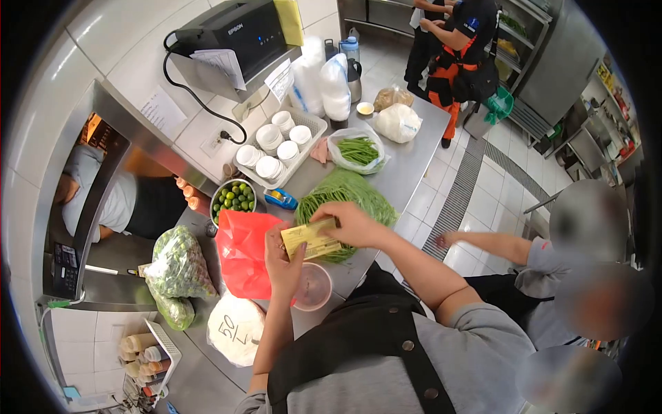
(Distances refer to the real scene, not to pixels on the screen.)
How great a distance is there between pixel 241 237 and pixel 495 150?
248.1cm

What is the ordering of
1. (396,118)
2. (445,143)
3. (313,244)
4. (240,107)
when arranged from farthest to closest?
(445,143), (396,118), (240,107), (313,244)

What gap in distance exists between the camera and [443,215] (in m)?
1.570

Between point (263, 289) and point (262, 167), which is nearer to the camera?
point (263, 289)

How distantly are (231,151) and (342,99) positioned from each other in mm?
427

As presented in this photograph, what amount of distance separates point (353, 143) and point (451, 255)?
130.5 centimetres

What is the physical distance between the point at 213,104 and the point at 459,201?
6.074 ft

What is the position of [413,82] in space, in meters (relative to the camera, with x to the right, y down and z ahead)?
(0.945, -1.412, 1.851)

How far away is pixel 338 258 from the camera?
0.612 m

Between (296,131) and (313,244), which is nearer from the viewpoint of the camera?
(313,244)

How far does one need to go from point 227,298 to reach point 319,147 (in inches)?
25.08

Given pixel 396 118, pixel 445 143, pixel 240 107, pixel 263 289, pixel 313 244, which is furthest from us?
pixel 445 143

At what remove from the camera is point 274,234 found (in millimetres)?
401

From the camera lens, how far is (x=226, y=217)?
1.639ft

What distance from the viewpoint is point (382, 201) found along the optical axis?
0.628 metres

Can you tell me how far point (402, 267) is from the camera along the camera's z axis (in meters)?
0.375

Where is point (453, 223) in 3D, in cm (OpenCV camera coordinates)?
(105.0, 9.1, 153.2)

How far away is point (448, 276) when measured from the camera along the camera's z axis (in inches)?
14.05

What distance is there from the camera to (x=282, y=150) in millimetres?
705

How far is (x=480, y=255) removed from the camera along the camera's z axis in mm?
1354

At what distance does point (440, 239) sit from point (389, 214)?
0.306 m

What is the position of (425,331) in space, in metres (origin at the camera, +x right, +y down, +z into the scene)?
(0.132, 0.158, 0.229)
